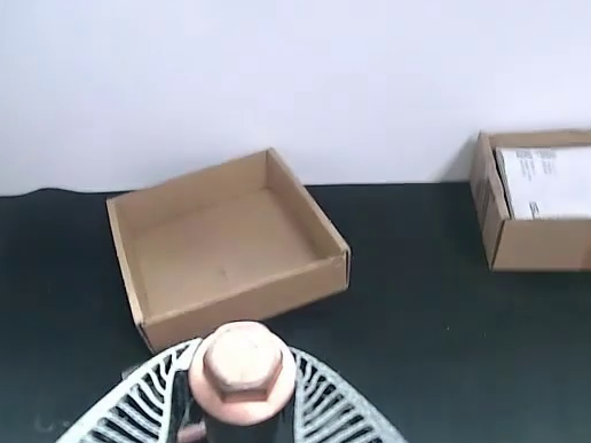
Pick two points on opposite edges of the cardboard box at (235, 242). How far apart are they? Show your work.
True size ≈ 15.6 cm
Opposite edges: (123, 278), (324, 215)
Size in the image = √((324 - 123)² + (278 - 215)²) = 211 px
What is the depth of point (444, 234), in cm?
42.4
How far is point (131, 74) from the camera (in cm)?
44.2
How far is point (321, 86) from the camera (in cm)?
42.5
